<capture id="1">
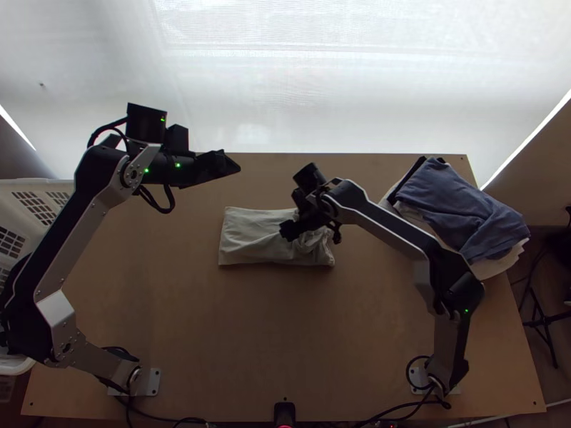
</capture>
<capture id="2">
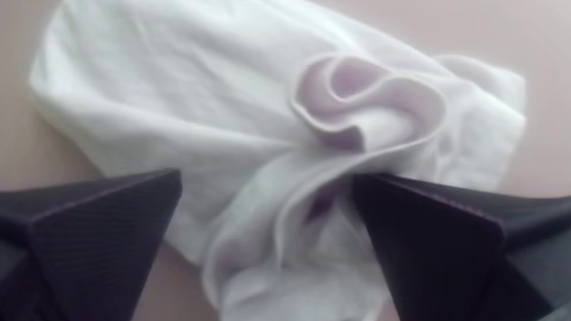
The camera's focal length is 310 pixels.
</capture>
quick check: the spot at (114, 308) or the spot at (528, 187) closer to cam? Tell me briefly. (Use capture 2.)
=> the spot at (114, 308)
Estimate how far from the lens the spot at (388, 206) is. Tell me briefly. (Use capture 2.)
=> Around 8.8 cm.
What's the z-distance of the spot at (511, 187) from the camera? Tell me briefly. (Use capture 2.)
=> Roughly 16.4 cm from the viewpoint.
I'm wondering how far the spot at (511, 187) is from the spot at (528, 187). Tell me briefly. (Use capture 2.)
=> Somewhere around 1.6 cm.
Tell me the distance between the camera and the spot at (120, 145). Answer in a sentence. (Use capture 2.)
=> I'd say 13.9 cm.
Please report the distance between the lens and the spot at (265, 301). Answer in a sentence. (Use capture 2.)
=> I'd say 12.4 cm.
